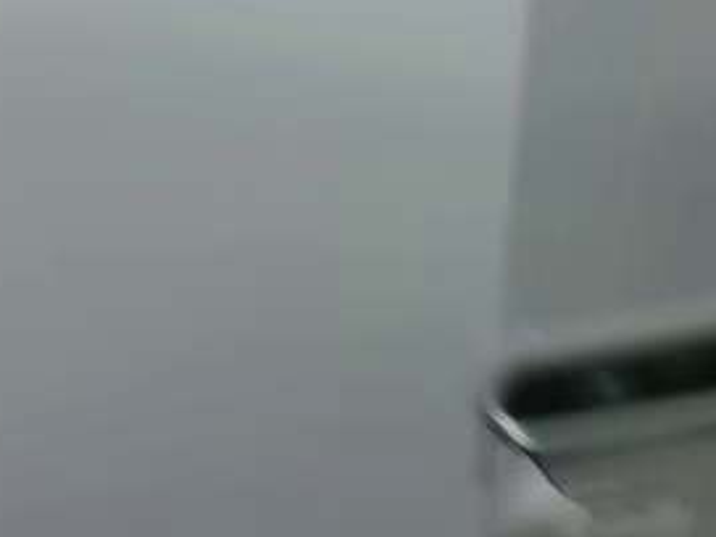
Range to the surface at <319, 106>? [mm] 921 millimetres
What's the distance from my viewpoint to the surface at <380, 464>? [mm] 960 millimetres
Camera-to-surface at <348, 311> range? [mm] 946 millimetres
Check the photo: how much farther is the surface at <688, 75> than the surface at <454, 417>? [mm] 363 millimetres
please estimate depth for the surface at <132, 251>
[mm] 935 millimetres
